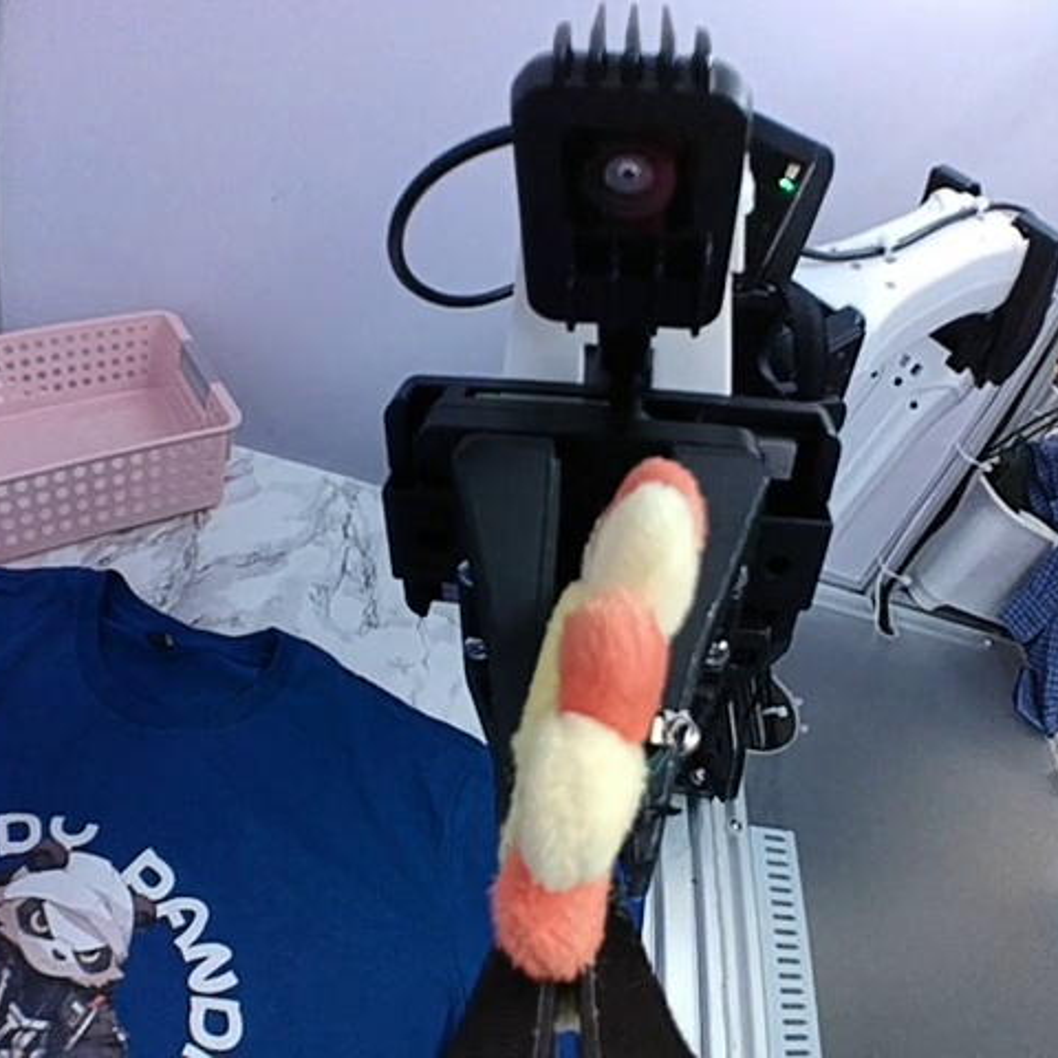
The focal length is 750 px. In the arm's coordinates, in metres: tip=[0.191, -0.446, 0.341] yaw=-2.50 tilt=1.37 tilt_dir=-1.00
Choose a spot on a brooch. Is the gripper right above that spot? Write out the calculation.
Brooch: pixel (594, 706)
Spot straight below the gripper: below the image
Error right in the image ≈ -0.012 m
Error up in the image ≈ -0.001 m
Image right, in the arm's axes = (cos(yaw), sin(yaw)) = (cos(-2.50), sin(-2.50)) = (-0.801, -0.598)
Image up, in the arm's axes = (-sin(yaw), cos(yaw)) = (0.598, -0.801)
Move = error right × image right + error up × image up = -0.012 × (-0.801, -0.598) + (-0.001) × (0.598, -0.801) = (0.009, 0.008) m
Goal = tip + move = (0.191, -0.446) + (0.009, 0.008) = (0.200, -0.438) m
Length of the move = √(0.009² + 0.008²) = 0.012 m
Lined up (within 0.02 m)? 0.012 < 0.02, so yes
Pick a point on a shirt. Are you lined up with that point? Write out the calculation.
Shirt: pixel (109, 772)
Spot straight below the gripper: below the image
Error right in the image ≈ -0.179 m
Error up in the image ≈ 0.163 m
Image right, in the arm's axes = (cos(yaw), sin(yaw)) = (cos(-2.50), sin(-2.50)) = (-0.801, -0.598)
Image up, in the arm's axes = (-sin(yaw), cos(yaw)) = (0.598, -0.801)
Move = error right × image right + error up × image up = -0.179 × (-0.801, -0.598) + 0.163 × (0.598, -0.801) = (0.241, -0.024) m
Goal = tip + move = (0.191, -0.446) + (0.241, -0.024) = (0.432, -0.470) m
Length of the move = √(0.241² + (-0.024)²) = 0.242 m
Lined up (within 0.02 m)? 0.242 ≥ 0.02, so no
